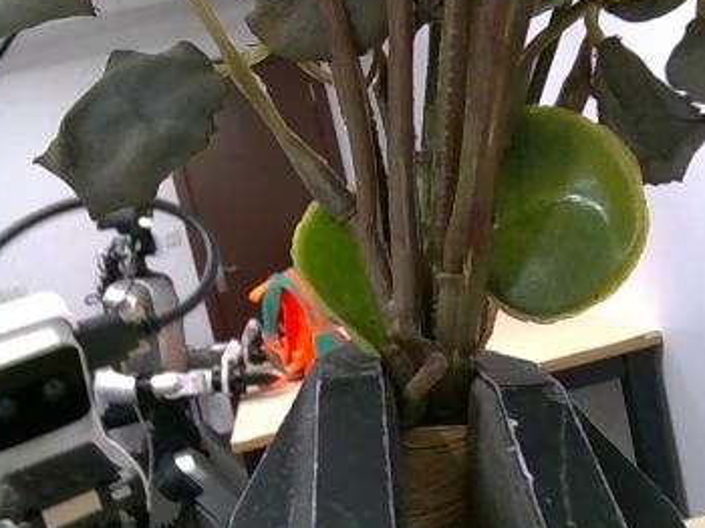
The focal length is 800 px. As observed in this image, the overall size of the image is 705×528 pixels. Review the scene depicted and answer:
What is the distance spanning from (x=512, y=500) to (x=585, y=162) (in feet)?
0.137

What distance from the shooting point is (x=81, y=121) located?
4.43 inches

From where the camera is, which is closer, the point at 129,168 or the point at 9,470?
the point at 129,168

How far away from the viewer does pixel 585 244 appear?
9.2 centimetres

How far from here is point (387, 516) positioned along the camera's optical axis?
0.063m

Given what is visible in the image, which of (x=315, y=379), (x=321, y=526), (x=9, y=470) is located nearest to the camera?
(x=321, y=526)

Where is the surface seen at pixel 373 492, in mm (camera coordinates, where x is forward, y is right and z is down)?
(65, 2, 19)

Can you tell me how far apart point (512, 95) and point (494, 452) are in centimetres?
4.0

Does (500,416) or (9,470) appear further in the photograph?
(9,470)

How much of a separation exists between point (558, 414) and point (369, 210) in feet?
0.106

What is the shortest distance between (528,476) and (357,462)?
0.59 inches

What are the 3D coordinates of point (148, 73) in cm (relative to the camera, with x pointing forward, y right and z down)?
(11.2, -2.9, -2.7)

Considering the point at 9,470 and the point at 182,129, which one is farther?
the point at 9,470

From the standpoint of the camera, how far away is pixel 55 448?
0.892ft

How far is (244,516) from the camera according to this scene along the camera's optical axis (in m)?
0.069

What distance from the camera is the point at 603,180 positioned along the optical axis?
92 mm

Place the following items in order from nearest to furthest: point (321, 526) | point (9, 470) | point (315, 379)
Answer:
point (321, 526) < point (315, 379) < point (9, 470)

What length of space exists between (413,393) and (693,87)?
0.059 m

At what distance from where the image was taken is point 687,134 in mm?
113

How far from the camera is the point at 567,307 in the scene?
0.093 metres

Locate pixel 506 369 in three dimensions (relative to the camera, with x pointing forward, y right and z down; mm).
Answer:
(89, 17, 12)

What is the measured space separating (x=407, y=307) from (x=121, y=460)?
0.733ft

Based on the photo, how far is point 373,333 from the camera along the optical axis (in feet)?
0.315
